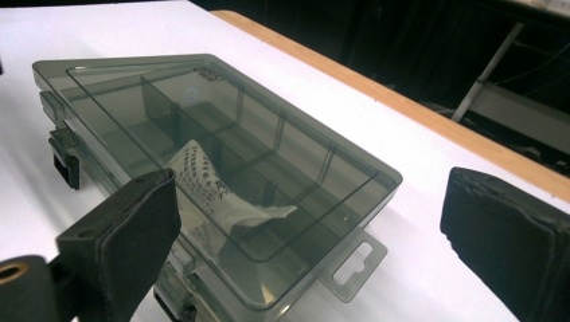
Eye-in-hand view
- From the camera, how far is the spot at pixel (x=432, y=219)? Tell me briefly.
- I'd say 0.229 meters.
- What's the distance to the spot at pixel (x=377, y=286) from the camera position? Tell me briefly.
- Estimated at 0.177 meters.
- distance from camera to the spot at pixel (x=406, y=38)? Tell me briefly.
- 1.826 meters from the camera.
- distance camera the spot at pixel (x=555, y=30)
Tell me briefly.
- Close to 0.787 meters.
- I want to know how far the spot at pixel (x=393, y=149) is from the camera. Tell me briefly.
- 0.292 meters.
